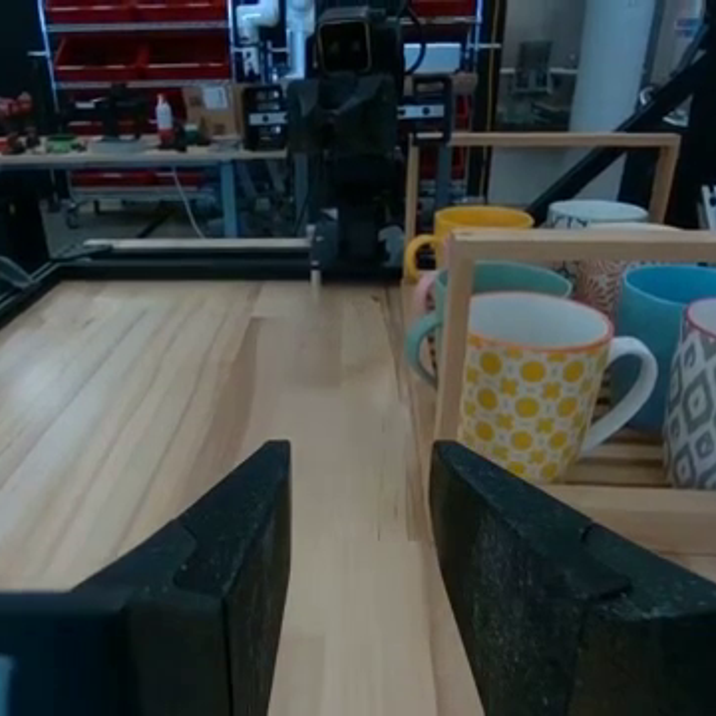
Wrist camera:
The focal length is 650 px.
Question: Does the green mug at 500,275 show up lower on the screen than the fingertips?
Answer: No.

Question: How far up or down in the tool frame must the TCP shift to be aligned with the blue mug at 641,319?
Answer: Down 5.8 centimeters.

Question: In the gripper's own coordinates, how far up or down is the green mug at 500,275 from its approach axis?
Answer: Down 4.5 centimeters.

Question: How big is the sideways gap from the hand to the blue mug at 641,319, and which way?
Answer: Right 20.0 centimeters.

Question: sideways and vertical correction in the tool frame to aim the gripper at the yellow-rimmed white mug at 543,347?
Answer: Right 10.1 centimeters, down 4.4 centimeters.

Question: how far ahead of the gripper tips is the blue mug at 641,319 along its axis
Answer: Approx. 30.2 centimeters.

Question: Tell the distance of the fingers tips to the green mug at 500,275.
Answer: Approx. 39.5 centimeters.

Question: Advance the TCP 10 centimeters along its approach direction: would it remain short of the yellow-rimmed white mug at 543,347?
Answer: Yes.

